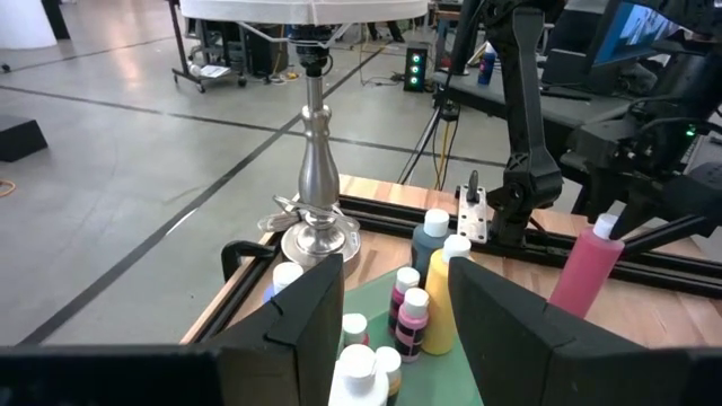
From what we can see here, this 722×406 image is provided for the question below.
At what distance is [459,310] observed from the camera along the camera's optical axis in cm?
9.7

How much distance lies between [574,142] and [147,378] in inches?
20.45

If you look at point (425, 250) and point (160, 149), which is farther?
point (160, 149)

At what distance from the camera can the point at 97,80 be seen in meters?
3.81

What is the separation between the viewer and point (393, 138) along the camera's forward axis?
3062 mm

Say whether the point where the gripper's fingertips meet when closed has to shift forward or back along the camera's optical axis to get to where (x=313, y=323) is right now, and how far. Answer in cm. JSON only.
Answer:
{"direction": "back", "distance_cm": 4.1}

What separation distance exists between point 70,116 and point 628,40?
381.6cm

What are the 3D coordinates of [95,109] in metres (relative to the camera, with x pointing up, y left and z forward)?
(0.852, 2.369, 3.183)

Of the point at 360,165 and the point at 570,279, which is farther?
the point at 360,165

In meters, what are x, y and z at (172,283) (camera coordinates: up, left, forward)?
(-0.346, 0.865, 1.633)

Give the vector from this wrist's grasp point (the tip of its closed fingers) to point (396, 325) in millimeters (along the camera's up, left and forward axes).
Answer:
(-128, -30, 341)

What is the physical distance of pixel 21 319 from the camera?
1441 mm

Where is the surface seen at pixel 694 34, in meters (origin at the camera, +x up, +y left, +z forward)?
(0.166, -0.317, 0.348)

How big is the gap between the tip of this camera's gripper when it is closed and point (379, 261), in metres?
0.49

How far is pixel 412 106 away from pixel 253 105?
1571 mm

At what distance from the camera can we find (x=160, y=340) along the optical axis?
1.40 meters

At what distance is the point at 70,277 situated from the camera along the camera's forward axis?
1.63m

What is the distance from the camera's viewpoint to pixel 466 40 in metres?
1.00

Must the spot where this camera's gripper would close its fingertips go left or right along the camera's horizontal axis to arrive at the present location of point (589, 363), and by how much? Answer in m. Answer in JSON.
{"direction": "right", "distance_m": 0.021}

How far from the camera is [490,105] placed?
941 mm

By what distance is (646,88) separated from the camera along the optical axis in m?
0.94

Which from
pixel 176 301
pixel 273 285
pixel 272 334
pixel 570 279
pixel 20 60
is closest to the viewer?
pixel 272 334

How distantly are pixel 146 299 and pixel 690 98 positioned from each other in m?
1.81

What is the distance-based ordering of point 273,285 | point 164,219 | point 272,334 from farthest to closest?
1. point 164,219
2. point 273,285
3. point 272,334

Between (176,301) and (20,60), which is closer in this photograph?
(176,301)

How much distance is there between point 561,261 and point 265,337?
63.8 cm

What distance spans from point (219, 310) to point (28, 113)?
376.8 centimetres
